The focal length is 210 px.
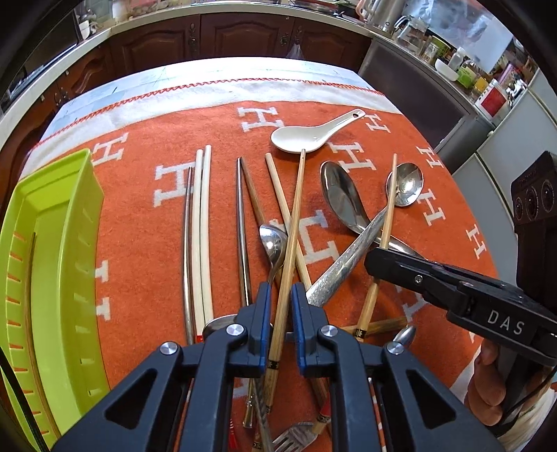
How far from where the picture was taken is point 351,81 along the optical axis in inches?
13.14

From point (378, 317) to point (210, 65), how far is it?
42.9 centimetres

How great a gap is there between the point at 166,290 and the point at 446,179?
0.376 meters

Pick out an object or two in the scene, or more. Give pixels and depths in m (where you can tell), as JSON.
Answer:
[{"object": "fork", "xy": [296, 440]}, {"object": "small steel spoon", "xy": [273, 243], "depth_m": 0.141}, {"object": "bamboo chopstick", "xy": [294, 222], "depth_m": 0.149}, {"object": "orange cloth", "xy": [139, 243], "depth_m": 0.133}, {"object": "counter", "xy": [209, 10]}, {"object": "white ceramic spoon", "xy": [306, 137], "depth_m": 0.198}]

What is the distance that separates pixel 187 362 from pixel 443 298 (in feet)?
0.384

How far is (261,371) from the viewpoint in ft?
0.221

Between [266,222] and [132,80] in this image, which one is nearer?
[266,222]

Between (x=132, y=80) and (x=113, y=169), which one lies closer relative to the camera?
(x=113, y=169)

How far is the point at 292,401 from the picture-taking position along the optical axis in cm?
10.7

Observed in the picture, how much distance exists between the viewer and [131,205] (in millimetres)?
143

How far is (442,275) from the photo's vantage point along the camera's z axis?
0.085m

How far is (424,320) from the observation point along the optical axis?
146mm

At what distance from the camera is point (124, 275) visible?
4.76 inches

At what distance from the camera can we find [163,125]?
0.185 meters

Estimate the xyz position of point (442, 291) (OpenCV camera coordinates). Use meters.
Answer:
(0.082, 0.027, 0.080)

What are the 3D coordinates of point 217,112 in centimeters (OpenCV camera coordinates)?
(-6.7, -13.9, 20.5)

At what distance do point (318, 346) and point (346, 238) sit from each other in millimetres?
107

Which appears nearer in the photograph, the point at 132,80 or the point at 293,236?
the point at 293,236
